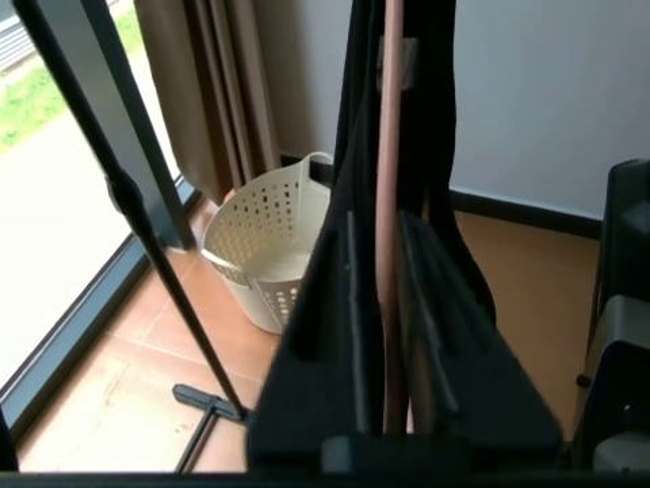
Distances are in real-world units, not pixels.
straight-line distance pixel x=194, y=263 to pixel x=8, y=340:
55 centimeters
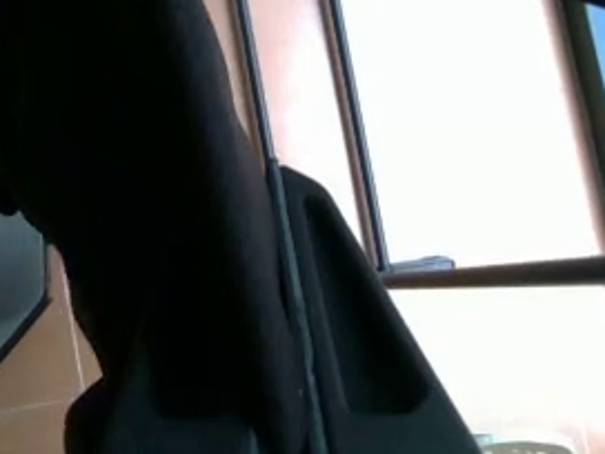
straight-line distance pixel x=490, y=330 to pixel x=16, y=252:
80 centimeters
